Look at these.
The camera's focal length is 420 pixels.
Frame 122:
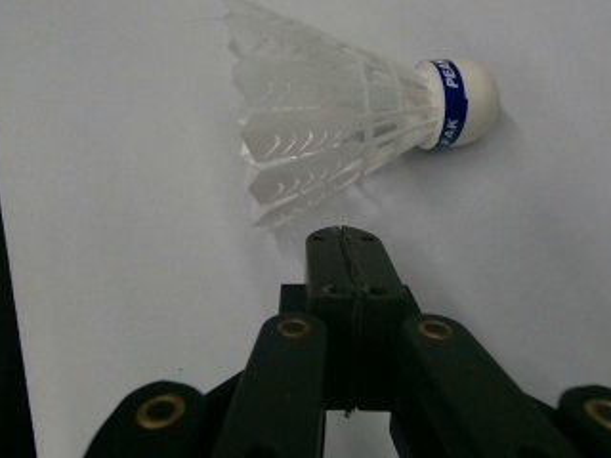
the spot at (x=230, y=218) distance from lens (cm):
14.1
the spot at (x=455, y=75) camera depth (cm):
12.2
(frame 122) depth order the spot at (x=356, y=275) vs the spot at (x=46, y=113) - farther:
spot at (x=46, y=113)
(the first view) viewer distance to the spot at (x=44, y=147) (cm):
16.8
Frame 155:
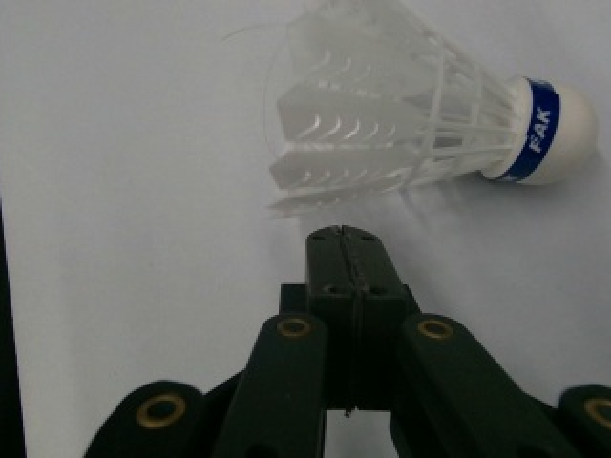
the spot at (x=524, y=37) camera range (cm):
12.5
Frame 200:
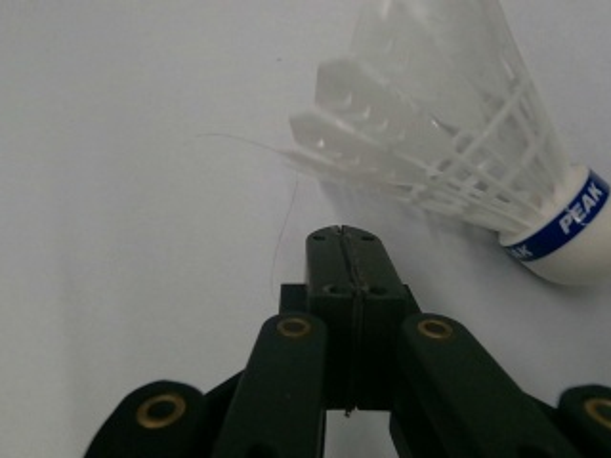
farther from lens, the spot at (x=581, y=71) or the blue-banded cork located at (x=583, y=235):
spot at (x=581, y=71)
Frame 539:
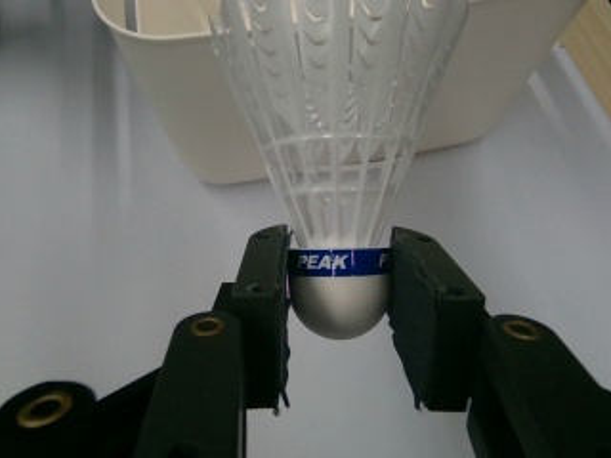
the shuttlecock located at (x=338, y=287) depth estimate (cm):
9.1
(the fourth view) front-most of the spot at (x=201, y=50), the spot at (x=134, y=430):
spot at (x=134, y=430)
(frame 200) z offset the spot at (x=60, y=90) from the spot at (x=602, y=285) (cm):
5.1
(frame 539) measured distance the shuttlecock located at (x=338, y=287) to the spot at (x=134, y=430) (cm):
4.8
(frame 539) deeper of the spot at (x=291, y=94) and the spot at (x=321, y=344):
spot at (x=321, y=344)
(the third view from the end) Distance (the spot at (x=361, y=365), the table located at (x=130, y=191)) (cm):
10.0
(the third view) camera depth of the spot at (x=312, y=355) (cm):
6.3
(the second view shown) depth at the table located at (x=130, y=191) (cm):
13.8
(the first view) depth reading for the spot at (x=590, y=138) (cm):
12.6
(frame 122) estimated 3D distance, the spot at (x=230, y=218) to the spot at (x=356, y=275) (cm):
7.0
